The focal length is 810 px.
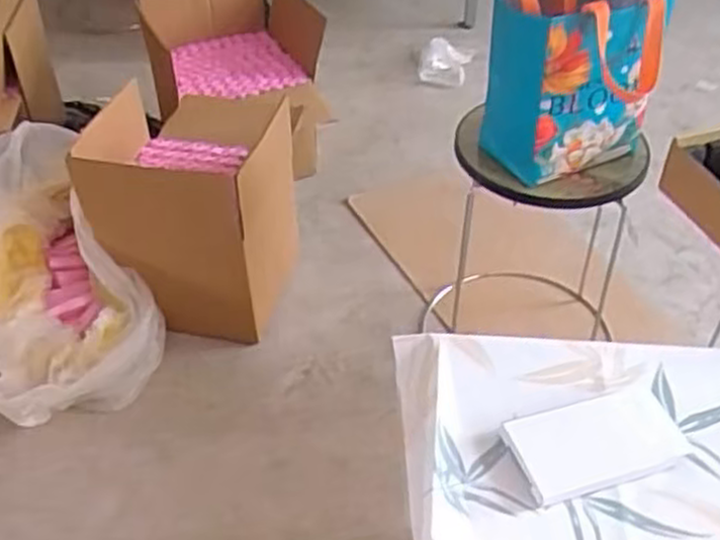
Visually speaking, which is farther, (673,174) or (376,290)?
(376,290)

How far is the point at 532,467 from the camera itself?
0.751 metres

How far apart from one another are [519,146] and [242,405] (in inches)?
24.86

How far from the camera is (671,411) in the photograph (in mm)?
804

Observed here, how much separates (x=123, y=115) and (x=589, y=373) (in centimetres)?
98.4

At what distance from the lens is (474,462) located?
2.491 feet

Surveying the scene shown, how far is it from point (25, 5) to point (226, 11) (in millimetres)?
444

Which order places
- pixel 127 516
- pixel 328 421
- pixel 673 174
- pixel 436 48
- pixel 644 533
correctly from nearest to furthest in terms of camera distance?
pixel 644 533
pixel 673 174
pixel 127 516
pixel 328 421
pixel 436 48

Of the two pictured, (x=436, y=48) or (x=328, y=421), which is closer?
(x=328, y=421)

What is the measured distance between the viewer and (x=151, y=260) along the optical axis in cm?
141.1

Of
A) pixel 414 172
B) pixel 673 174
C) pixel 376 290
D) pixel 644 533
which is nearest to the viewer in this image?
pixel 644 533

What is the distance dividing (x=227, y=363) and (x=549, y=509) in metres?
0.846

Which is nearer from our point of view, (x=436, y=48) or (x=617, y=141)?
(x=617, y=141)

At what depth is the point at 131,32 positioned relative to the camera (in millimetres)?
2168

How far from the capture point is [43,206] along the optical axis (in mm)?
1527

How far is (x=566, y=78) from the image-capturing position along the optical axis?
1.044 meters

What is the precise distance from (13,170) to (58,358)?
1.306 ft

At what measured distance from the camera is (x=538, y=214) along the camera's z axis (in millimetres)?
1649

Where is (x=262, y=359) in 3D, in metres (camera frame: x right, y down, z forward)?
(-0.177, 0.162, 1.459)

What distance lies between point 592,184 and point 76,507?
920 millimetres

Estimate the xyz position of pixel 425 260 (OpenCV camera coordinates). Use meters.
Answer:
(0.132, -0.019, 1.624)

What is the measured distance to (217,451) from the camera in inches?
52.19

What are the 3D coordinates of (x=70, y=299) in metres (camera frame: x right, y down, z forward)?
(-0.516, 0.053, 1.433)
